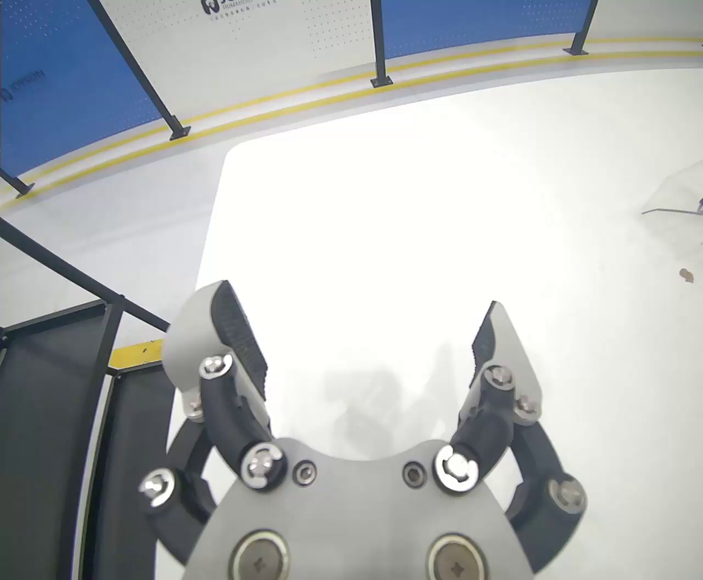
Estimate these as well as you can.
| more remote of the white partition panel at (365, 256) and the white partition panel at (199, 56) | The white partition panel at (199, 56) |
